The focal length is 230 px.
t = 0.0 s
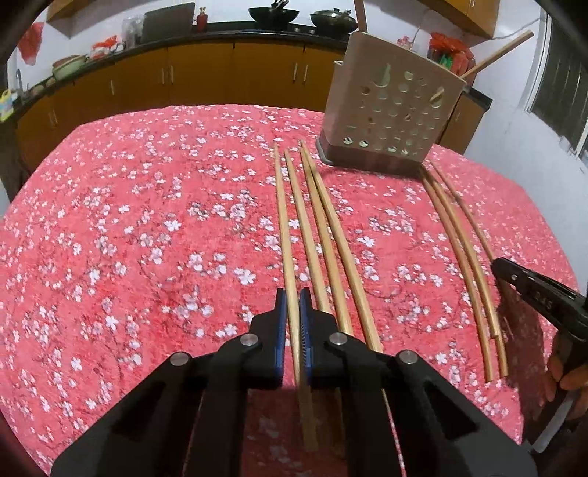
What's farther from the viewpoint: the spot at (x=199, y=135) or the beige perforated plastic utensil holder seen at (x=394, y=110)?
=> The spot at (x=199, y=135).
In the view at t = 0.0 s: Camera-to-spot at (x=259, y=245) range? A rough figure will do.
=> 15 centimeters.
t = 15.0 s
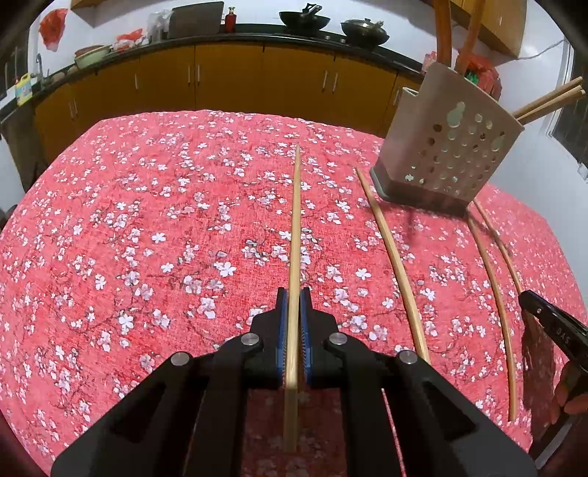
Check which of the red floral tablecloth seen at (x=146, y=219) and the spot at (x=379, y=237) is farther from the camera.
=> The spot at (x=379, y=237).
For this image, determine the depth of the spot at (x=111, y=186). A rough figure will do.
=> 16 centimeters.
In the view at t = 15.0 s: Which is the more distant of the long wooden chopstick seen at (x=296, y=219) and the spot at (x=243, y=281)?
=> The long wooden chopstick seen at (x=296, y=219).
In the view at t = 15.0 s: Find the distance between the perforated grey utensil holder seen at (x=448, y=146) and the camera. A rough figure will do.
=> 16 centimeters.
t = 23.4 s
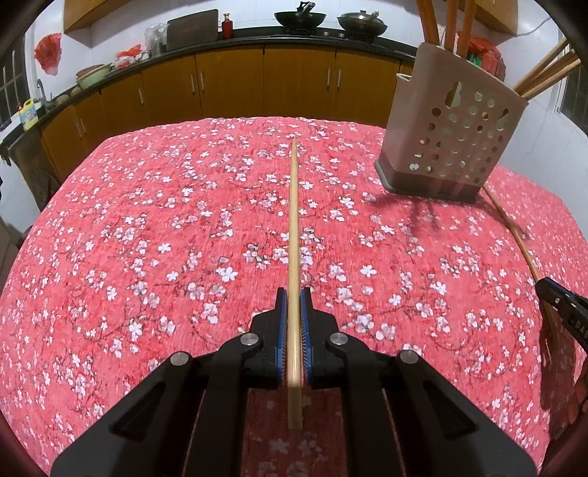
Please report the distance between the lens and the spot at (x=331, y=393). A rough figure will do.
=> 10 centimeters.
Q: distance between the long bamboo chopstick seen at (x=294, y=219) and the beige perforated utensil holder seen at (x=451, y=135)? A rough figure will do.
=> 16 centimeters.
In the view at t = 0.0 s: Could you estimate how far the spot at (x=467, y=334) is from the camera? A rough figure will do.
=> 13 centimeters.
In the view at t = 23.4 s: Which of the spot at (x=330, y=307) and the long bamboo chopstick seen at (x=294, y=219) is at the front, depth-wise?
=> The spot at (x=330, y=307).
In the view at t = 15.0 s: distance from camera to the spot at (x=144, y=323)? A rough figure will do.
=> 10 centimeters.
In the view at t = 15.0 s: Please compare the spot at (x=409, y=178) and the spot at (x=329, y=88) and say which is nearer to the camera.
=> The spot at (x=409, y=178).
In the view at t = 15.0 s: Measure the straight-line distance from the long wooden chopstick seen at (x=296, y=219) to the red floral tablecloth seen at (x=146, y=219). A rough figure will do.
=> 12 centimeters.
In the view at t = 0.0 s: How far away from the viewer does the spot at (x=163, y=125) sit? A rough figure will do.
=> 25 centimeters.
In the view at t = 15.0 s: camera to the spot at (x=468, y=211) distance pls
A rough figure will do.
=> 24 centimeters.
